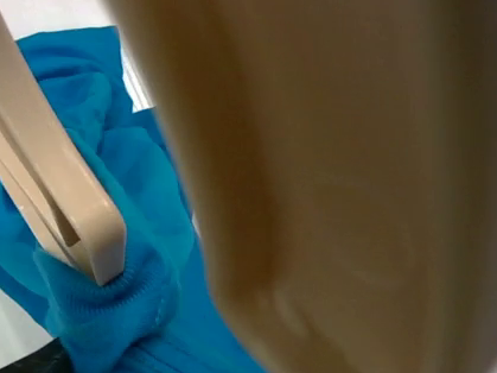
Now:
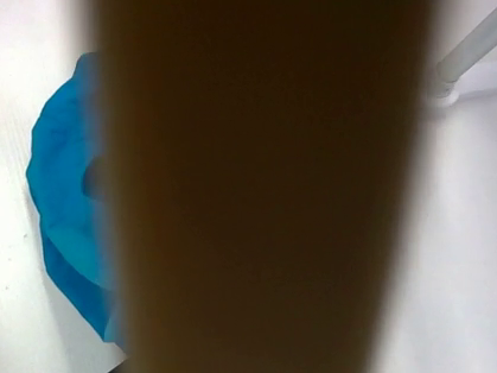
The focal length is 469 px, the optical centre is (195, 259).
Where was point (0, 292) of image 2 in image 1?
out of view
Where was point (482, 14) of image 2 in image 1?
out of view
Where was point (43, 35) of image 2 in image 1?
out of view
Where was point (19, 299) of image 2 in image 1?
out of view
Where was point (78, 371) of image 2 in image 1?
out of view
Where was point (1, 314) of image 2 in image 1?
out of view
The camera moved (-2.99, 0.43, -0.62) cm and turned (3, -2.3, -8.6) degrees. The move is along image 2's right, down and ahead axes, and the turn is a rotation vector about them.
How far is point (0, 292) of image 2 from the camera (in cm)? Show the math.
In image 1: out of view, so can't triangulate
Estimated depth ≈ 41.4 cm
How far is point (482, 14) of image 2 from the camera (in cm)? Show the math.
In image 1: out of view, so can't triangulate
Estimated depth ≈ 51.1 cm
